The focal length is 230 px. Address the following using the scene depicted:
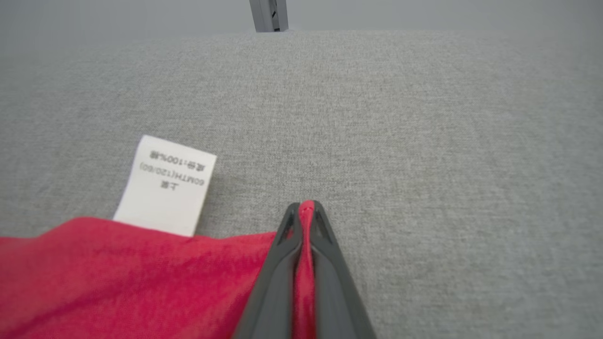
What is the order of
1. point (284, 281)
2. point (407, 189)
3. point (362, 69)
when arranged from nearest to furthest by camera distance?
1. point (284, 281)
2. point (407, 189)
3. point (362, 69)

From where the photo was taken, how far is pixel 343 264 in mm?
67

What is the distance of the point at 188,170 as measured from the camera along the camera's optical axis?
3.28 inches

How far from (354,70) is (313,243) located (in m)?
0.126

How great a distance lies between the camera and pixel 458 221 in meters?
0.093

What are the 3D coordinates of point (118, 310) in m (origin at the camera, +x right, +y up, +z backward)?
(-0.057, -0.045, -0.071)

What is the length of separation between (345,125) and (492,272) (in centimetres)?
8.8

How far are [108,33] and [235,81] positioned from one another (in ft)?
1.676

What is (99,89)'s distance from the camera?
15.3 centimetres

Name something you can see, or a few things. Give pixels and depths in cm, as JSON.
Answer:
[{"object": "white label", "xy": [165, 186], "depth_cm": 8.1}]

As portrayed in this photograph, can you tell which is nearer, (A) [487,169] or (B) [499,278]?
(B) [499,278]

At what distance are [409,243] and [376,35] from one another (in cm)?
17.6

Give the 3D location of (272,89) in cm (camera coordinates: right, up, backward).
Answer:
(-1.7, 4.9, -14.5)

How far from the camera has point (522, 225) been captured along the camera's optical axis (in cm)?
9.2

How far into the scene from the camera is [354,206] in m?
0.097

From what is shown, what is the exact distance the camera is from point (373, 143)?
117 millimetres

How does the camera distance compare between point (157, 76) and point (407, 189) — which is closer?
point (407, 189)

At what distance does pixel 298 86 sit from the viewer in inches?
5.75
